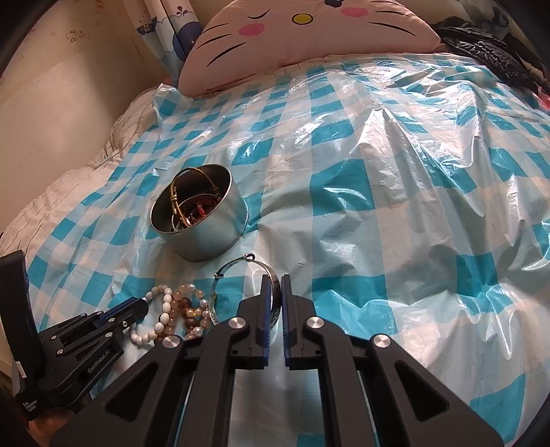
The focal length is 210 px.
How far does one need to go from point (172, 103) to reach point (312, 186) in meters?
0.717

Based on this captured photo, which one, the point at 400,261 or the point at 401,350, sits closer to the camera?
the point at 401,350

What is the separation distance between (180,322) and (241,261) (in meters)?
0.078

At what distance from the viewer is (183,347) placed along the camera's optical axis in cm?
6.3

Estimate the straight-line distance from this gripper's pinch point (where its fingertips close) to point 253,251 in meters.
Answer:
0.065

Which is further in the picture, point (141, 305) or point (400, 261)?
point (141, 305)

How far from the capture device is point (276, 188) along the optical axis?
8.69 inches

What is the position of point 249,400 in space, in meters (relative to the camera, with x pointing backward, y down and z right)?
(-0.091, 0.096, -0.015)

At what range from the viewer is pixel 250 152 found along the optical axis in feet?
0.937

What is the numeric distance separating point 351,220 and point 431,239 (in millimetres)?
67

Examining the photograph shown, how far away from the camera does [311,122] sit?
0.938ft

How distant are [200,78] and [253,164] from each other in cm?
71.4

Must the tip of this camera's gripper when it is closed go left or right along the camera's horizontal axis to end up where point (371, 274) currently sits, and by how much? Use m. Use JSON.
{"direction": "right", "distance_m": 0.067}

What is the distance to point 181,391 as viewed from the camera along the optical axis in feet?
0.173

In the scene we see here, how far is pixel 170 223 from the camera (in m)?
0.218

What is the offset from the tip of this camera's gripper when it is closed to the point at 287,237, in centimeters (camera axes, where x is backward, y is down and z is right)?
(-5.0, -3.0, 0.8)

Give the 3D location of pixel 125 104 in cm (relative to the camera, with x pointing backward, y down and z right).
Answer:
(-72.2, -64.2, -76.4)

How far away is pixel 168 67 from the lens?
64.4 cm

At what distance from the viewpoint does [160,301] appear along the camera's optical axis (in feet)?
0.588

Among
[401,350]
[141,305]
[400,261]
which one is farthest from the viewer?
[141,305]

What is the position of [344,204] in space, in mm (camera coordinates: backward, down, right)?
(-171, -22, 58)

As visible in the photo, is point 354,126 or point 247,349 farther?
point 354,126

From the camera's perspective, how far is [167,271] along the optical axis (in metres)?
0.201

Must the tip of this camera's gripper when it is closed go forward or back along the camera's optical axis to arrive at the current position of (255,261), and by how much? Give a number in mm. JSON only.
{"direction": "forward", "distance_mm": 44}

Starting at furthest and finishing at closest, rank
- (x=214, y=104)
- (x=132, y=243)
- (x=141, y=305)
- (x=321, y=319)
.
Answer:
1. (x=214, y=104)
2. (x=132, y=243)
3. (x=141, y=305)
4. (x=321, y=319)

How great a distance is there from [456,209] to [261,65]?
0.831 meters

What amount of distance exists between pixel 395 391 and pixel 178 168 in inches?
15.37
